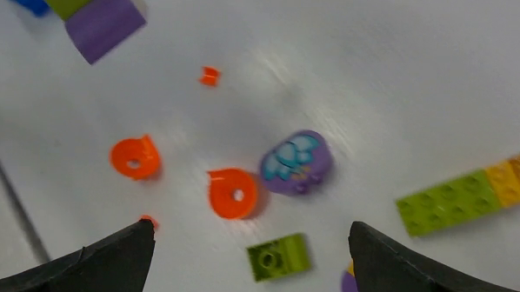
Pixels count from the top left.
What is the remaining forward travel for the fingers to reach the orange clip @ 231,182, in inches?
Around 4.9 inches forward.
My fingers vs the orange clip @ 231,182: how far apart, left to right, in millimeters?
About 24 millimeters left, I think.
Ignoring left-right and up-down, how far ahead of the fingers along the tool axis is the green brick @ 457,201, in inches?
Looks like 2.6 inches.
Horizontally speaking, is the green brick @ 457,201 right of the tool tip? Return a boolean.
true
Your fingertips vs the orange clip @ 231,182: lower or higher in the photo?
In the photo, the fingertips appear lower than the orange clip @ 231,182.
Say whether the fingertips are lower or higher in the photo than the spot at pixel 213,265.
In the photo, the fingertips appear higher than the spot at pixel 213,265.
